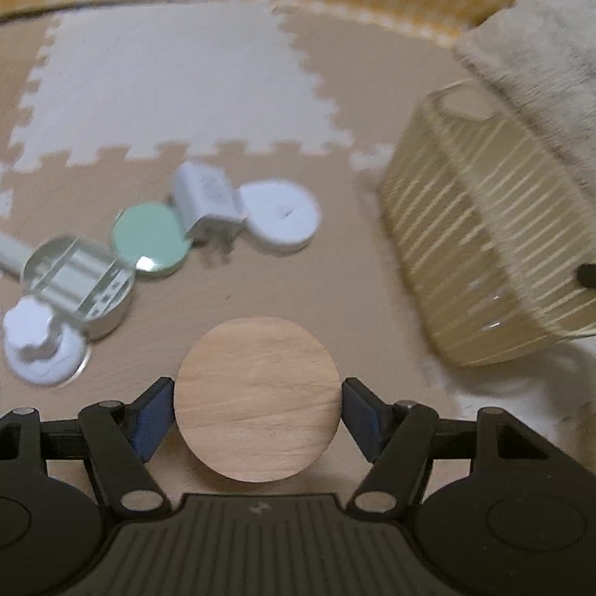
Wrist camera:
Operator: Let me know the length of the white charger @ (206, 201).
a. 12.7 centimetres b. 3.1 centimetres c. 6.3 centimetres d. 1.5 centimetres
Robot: c
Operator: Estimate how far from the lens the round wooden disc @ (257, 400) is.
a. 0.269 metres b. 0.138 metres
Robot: b
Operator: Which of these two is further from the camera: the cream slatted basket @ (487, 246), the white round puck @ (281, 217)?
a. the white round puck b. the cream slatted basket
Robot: a
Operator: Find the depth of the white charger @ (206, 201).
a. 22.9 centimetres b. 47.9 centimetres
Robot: a
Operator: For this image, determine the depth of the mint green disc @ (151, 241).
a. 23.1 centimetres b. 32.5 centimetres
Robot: a
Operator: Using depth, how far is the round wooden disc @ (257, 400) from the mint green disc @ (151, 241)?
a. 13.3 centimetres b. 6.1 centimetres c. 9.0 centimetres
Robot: a
